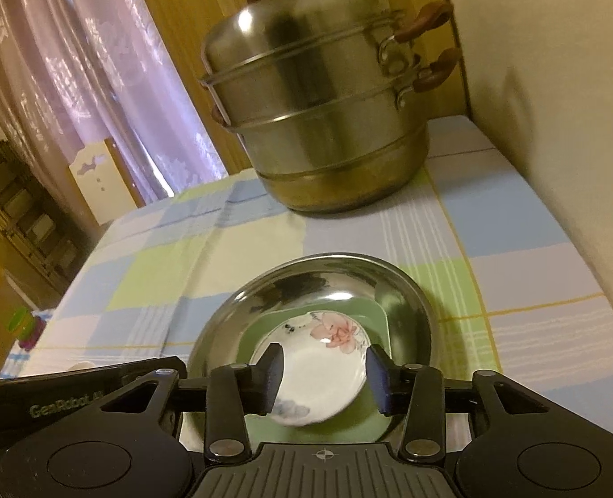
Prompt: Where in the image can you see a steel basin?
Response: column 321, row 271

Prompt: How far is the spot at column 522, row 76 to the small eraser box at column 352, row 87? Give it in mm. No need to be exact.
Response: This photo doesn't show any small eraser box.

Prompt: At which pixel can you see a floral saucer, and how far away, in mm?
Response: column 321, row 378, 256 mm

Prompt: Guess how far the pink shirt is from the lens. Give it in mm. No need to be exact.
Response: I don't see a pink shirt.

